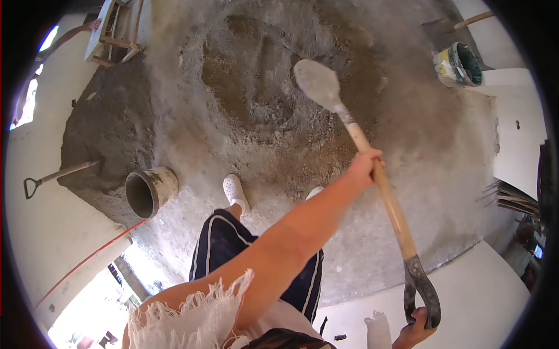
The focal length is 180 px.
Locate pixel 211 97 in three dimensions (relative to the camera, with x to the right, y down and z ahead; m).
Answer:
(-0.349, -0.453, 0.794)

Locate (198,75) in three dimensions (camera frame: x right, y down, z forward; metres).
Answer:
(-0.445, -0.605, 0.770)

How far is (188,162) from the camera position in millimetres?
1097

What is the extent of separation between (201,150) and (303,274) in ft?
3.069

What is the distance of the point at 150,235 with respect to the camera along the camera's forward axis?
1.379 metres

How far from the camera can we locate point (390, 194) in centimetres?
36.2

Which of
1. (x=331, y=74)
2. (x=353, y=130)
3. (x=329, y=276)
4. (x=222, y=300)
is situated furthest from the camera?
(x=329, y=276)

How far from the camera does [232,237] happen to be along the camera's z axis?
0.623m

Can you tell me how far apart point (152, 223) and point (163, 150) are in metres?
0.721

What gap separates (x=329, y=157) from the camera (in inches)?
36.24

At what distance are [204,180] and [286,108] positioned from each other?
2.258ft

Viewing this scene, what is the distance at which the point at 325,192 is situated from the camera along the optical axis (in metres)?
0.341

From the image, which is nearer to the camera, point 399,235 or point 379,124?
point 399,235

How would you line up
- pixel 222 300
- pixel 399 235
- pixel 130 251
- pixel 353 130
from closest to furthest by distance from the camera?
pixel 222 300, pixel 399 235, pixel 353 130, pixel 130 251

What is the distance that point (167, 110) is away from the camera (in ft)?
3.224

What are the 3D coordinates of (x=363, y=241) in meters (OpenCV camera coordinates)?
(0.605, 0.401, 1.140)

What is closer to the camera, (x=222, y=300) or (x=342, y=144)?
(x=222, y=300)

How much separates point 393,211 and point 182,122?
47.96 inches

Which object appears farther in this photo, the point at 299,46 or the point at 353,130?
the point at 299,46

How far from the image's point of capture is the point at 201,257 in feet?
1.678

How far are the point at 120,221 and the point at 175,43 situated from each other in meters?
1.791

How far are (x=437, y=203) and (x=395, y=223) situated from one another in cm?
117.1

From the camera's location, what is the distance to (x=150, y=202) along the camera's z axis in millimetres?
844
